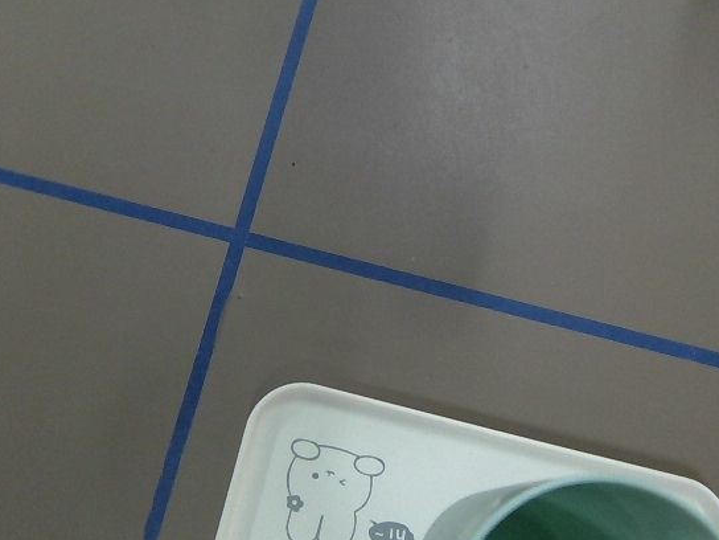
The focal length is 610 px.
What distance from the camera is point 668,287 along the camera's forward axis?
0.403 metres

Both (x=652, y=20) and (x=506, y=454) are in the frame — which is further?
(x=652, y=20)

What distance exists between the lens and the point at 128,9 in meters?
0.423

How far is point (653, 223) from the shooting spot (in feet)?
1.341

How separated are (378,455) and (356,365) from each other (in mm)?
58

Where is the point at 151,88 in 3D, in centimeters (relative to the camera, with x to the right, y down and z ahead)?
(-14.0, -12.2, 41.7)

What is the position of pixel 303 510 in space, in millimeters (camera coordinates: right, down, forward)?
(-35, 150, 379)

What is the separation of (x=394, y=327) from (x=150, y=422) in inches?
6.60

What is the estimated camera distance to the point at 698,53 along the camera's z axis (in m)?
0.425

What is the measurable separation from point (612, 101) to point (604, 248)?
10.3 cm

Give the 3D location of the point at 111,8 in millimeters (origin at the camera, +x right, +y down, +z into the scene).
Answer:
(-169, -178, 423)

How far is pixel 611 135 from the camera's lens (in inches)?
16.39

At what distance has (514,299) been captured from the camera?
0.401 metres

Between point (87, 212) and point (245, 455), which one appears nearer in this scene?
point (245, 455)

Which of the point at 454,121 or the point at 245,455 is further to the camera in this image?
the point at 454,121

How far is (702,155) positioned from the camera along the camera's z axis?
16.35 inches

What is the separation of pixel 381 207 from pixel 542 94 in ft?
0.448

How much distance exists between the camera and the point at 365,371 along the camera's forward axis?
1.293 feet

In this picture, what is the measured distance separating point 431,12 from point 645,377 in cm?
28.6

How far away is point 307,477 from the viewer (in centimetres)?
38.2

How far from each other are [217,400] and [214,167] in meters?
0.153
